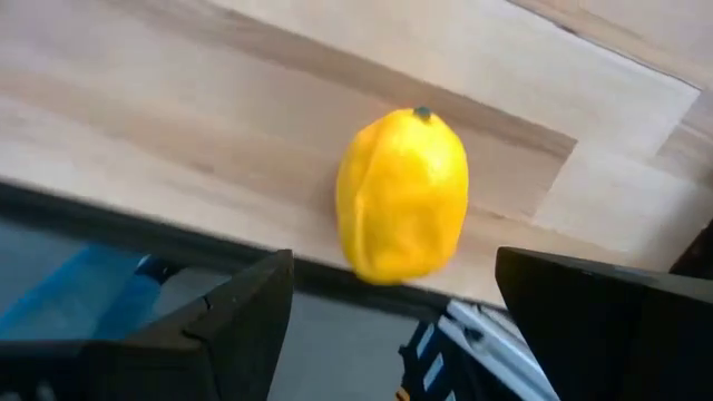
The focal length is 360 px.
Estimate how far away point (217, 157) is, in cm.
15.0
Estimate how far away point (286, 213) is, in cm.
16.3
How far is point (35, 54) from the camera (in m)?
0.13
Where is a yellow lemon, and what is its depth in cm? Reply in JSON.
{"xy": [402, 195], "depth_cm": 11.1}
